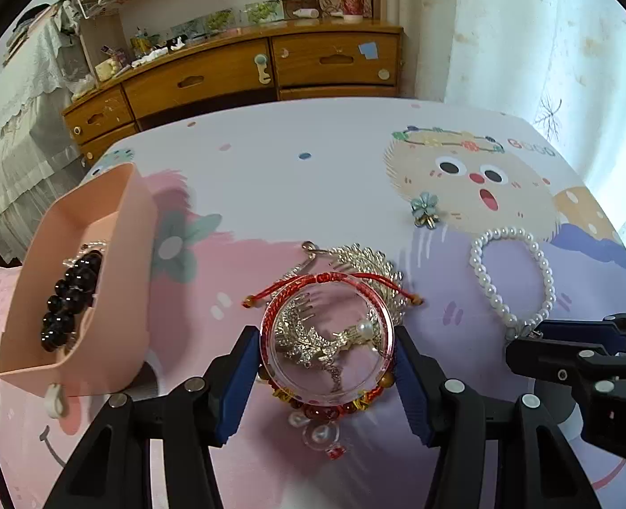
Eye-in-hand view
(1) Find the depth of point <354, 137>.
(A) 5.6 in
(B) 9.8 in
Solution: (B) 9.8 in
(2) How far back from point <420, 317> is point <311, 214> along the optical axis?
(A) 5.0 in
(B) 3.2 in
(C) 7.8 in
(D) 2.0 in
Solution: (D) 2.0 in
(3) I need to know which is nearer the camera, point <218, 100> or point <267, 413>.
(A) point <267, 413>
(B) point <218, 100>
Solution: (A) point <267, 413>
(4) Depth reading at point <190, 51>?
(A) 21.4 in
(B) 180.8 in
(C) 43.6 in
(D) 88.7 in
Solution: (A) 21.4 in
